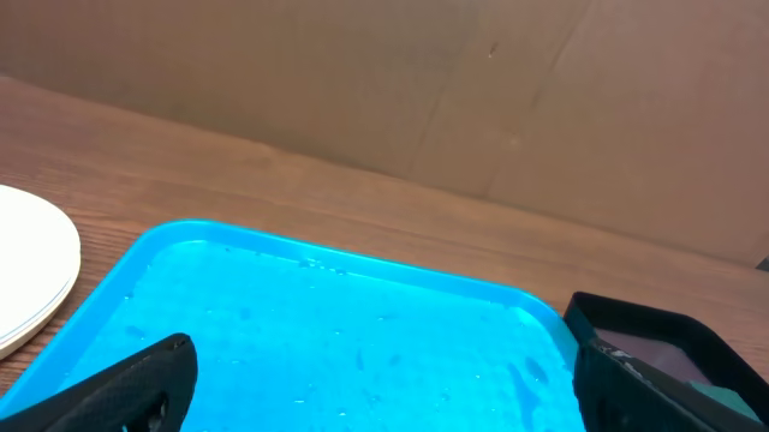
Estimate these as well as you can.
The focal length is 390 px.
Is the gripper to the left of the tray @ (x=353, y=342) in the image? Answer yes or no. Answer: no
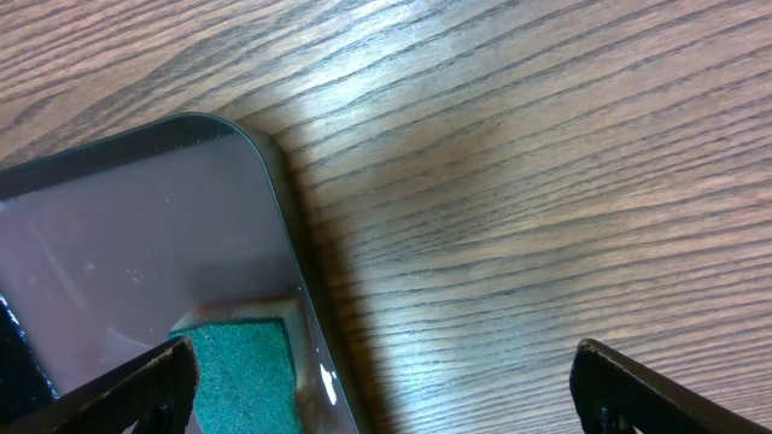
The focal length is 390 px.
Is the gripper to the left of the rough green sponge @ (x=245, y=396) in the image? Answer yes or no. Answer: no
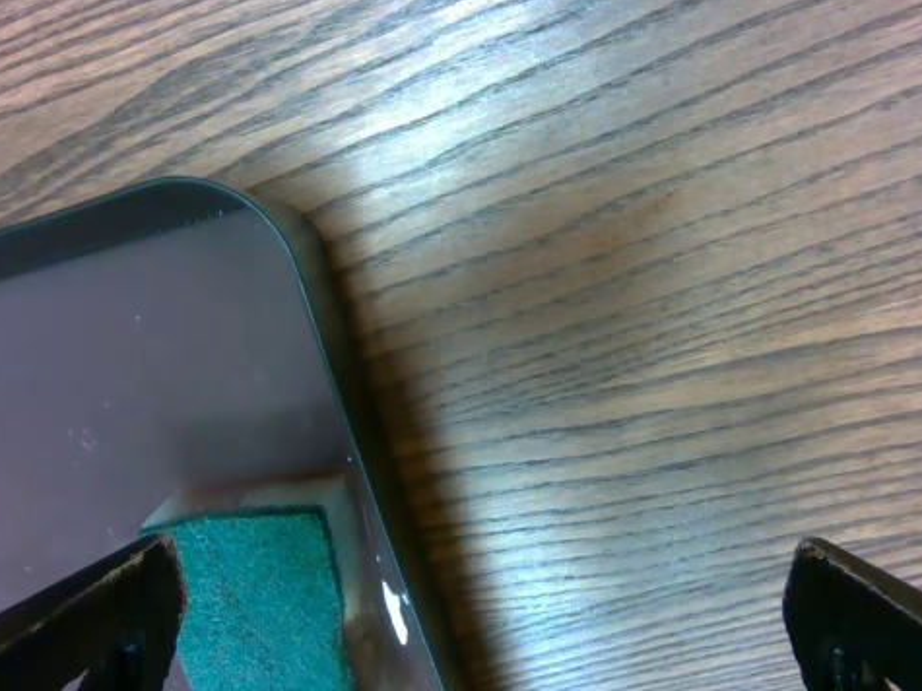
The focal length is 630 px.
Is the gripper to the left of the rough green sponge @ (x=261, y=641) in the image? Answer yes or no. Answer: no
